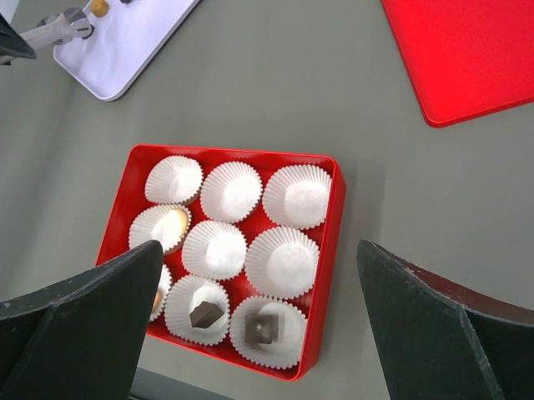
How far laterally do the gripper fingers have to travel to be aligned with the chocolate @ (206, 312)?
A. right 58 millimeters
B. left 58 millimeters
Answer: B
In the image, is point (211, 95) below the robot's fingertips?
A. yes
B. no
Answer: B
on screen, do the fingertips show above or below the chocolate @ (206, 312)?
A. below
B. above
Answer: B
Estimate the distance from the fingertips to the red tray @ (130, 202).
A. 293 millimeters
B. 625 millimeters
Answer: A
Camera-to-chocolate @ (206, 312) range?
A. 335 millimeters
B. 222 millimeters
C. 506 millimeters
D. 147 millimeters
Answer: A
